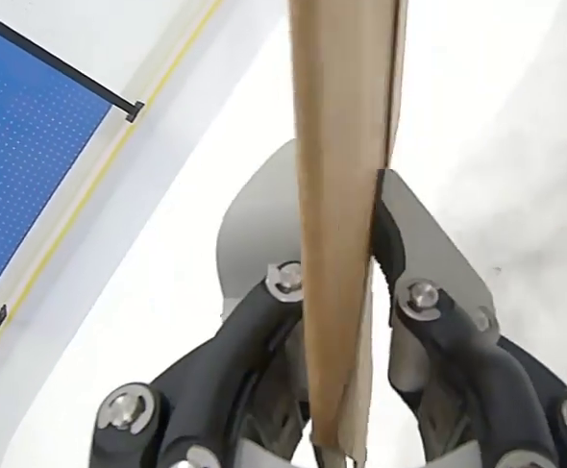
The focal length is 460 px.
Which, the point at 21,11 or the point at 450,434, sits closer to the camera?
the point at 450,434

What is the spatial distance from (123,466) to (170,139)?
93.79 inches

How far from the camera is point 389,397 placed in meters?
0.22

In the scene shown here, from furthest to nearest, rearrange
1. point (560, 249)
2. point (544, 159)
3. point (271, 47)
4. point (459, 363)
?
1. point (271, 47)
2. point (544, 159)
3. point (560, 249)
4. point (459, 363)

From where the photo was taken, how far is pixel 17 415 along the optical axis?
2186 millimetres

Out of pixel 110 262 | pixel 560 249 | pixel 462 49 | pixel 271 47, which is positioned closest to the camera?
pixel 560 249

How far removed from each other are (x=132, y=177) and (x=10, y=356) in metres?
1.08

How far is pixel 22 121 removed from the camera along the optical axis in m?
2.52

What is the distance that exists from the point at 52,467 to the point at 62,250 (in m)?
2.47

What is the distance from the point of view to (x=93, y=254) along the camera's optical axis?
7.732 feet

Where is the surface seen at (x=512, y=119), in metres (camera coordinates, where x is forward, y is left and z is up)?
(0.230, -0.124, 0.061)

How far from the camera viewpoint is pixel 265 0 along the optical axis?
2302 mm

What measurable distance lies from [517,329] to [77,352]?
1.346ft

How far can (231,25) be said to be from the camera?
97.28 inches

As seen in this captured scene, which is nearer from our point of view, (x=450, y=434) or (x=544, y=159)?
(x=450, y=434)

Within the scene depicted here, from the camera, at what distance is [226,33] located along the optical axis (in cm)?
246.0

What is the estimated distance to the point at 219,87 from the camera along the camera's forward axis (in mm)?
2213

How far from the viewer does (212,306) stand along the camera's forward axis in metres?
0.35

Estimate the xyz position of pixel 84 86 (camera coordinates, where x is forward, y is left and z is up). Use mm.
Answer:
(2613, 1099, 817)

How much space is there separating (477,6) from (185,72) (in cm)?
254.8

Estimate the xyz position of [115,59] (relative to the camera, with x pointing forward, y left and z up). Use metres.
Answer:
(2.664, 0.958, 0.996)

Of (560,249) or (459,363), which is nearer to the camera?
(459,363)

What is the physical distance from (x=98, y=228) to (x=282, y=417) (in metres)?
2.56
